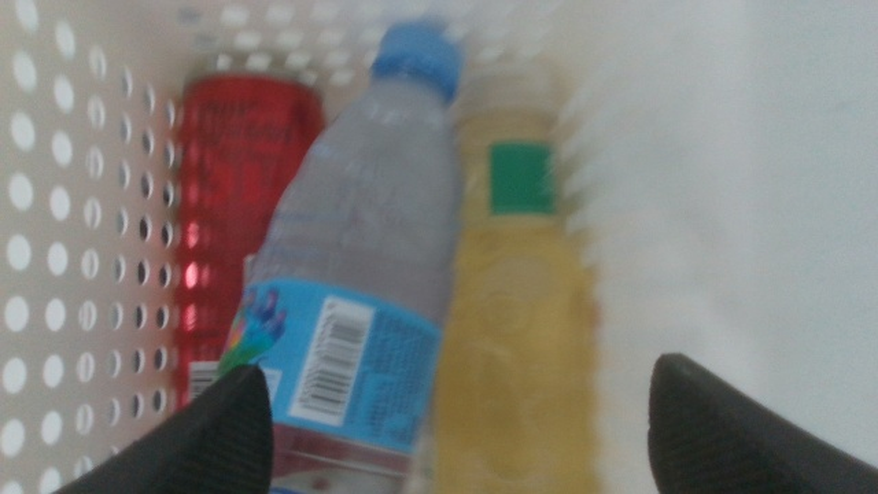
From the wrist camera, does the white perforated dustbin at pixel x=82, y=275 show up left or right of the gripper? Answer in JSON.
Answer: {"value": "left"}
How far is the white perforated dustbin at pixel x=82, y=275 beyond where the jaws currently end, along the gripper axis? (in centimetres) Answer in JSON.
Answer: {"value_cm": 9}
